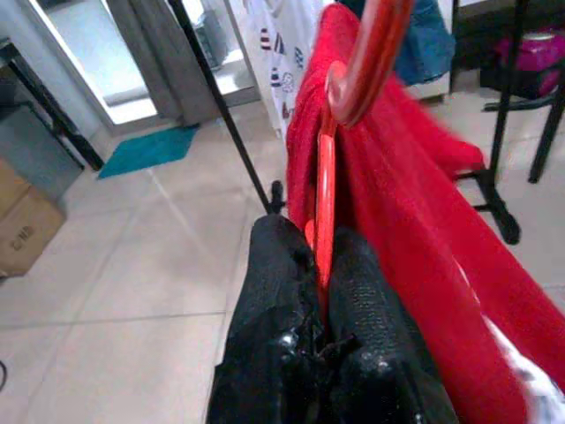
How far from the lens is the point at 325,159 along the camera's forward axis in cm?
8.9

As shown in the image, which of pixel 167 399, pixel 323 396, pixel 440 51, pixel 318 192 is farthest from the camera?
pixel 167 399

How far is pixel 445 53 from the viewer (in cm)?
64.6

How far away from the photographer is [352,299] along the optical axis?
0.208 ft

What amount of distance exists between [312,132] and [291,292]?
0.050 m

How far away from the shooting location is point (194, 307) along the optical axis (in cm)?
103.0

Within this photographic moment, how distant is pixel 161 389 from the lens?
2.966 feet

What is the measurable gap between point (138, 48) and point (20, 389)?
1.276m

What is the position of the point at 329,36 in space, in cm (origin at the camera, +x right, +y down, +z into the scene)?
(2.0, -7.4, 15.3)

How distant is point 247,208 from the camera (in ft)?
4.122

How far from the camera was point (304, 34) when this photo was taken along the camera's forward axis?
69.1 cm

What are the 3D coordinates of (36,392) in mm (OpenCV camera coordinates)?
(-692, 517, 1005)

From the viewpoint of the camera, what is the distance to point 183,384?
2.944ft

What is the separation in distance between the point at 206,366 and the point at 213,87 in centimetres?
69.8

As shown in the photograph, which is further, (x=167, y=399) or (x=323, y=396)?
(x=167, y=399)

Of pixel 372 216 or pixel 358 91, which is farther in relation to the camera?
pixel 372 216

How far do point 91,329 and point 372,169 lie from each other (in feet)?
4.043
